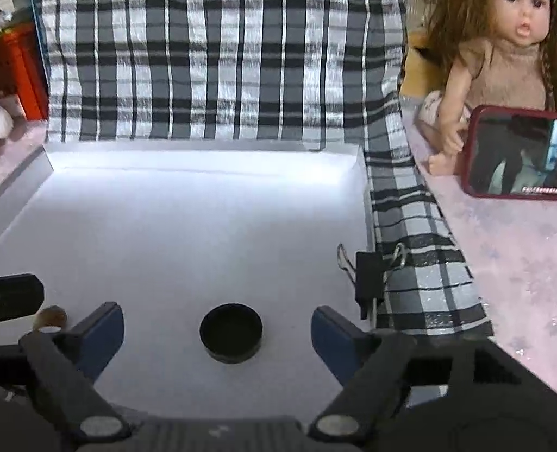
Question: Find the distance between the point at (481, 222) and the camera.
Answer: Roughly 0.303 metres.

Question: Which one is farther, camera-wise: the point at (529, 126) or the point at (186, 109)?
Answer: The point at (186, 109).

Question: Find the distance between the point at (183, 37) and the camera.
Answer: Roughly 0.373 metres.

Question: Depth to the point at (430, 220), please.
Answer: Roughly 0.287 metres.

